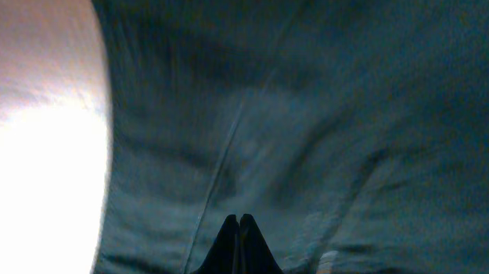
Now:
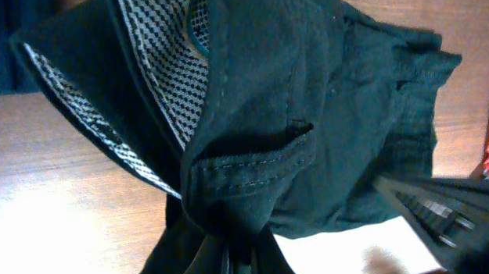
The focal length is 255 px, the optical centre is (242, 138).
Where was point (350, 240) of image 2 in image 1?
out of view
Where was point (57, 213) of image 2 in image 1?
[30, 188]
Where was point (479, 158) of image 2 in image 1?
out of view
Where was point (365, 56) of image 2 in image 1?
out of view
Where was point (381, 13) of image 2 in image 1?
out of view
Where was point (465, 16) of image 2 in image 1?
out of view
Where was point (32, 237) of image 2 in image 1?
out of view
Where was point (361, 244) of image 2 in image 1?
out of view
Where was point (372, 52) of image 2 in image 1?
out of view
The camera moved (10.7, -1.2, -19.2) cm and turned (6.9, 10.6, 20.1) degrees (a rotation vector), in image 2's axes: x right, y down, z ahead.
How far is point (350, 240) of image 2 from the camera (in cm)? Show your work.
Same point in image 1: out of view, so can't triangulate
Estimated depth ≈ 42.5 cm
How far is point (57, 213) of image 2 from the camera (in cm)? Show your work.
Same point in image 1: (30, 188)
Lens distortion: small
With the camera's turn undone = (30, 188) rotated by (-6.9, -10.6, -20.1) degrees = (-34, 333)
Disparity in y = 333 − 213 = 120 px
Pixels from centre = 333 − 138 = 195 px
Depth = (focal length × move down − pixels from centre × move ahead) ÷ disparity = (255 × (-1.2) − 195 × (-19.2)) ÷ 120 = (-306 − (-3744)) ÷ 120 = 3438 ÷ 120 = 28.6 cm
